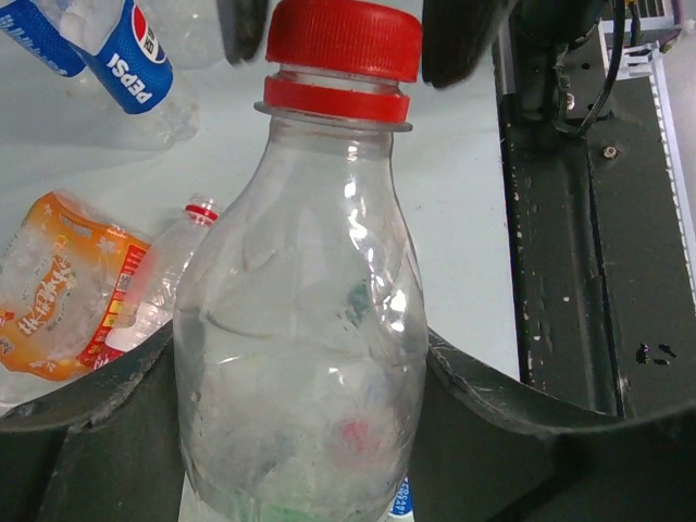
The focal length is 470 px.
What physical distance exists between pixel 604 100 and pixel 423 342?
1.274 ft

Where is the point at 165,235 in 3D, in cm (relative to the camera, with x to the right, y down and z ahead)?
(-15.4, -2.2, 38.3)

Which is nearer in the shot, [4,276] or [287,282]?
[287,282]

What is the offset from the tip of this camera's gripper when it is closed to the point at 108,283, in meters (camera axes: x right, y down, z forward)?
(-0.174, 0.000, 0.205)

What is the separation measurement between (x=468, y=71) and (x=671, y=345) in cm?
35.3

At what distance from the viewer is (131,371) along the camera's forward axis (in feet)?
0.301

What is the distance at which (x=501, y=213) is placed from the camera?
1.314 ft

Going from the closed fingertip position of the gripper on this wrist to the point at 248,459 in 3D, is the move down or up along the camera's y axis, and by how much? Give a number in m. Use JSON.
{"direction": "down", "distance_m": 0.022}

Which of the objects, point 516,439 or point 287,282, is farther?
point 287,282

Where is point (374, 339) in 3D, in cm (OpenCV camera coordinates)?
(0.5, 1.5, 9.2)

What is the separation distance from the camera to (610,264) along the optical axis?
0.377 m

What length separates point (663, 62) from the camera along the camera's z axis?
42.4 centimetres

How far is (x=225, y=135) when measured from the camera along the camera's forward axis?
444mm

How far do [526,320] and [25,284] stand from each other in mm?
405

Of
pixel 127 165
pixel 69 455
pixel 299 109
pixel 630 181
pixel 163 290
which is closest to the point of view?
pixel 69 455

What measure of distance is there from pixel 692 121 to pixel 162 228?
1.521 feet

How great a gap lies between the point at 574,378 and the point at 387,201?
323mm

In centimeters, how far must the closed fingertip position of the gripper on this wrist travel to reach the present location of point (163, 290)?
25.3

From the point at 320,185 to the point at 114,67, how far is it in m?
0.318

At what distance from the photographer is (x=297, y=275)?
0.089 m

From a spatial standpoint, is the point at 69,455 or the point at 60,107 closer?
the point at 69,455

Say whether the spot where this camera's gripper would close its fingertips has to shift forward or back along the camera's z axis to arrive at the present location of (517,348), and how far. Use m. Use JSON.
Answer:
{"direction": "forward", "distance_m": 0.222}

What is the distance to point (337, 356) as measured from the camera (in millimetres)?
90

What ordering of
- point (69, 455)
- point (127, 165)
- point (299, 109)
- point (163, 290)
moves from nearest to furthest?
1. point (69, 455)
2. point (299, 109)
3. point (163, 290)
4. point (127, 165)

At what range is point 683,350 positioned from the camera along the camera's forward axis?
35.7 centimetres

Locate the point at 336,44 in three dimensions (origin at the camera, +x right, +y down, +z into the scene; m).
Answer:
(-0.002, -0.036, 0.078)

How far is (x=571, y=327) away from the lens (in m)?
0.370
